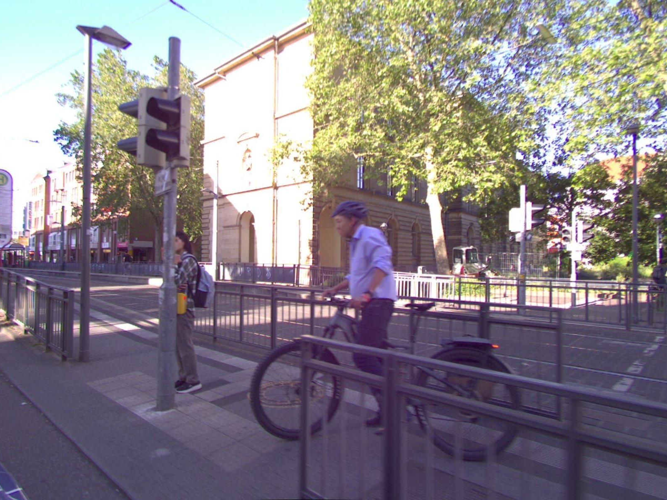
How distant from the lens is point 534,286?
1117 inches

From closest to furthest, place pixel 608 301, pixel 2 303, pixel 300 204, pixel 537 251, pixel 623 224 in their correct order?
pixel 2 303 → pixel 608 301 → pixel 300 204 → pixel 623 224 → pixel 537 251

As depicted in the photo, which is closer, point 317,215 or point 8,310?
point 8,310

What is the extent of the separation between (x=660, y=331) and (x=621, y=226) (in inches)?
643

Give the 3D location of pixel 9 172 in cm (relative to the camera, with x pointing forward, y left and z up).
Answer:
(1044, 854, 198)

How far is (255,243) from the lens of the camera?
28479 mm

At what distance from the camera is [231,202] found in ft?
99.6

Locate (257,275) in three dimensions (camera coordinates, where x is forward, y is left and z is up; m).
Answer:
(19.63, 3.68, -1.16)

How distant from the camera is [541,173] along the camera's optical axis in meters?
22.8

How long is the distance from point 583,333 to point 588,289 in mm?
1287

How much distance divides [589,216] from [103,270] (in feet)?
110

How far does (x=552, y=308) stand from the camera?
10.9 feet

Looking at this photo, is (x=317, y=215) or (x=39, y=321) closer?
(x=39, y=321)

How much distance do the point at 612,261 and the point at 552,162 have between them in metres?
11.1

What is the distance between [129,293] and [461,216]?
32.1 metres

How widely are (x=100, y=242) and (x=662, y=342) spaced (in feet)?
207

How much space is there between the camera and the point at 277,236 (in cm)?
2750

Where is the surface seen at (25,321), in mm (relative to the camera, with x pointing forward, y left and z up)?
(7217, 5591, -1252)

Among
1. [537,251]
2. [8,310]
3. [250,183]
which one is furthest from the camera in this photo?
[537,251]

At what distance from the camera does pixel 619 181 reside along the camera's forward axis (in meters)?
28.0

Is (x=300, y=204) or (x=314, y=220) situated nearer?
(x=300, y=204)

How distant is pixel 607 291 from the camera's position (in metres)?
9.06

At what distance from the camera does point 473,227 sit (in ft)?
142
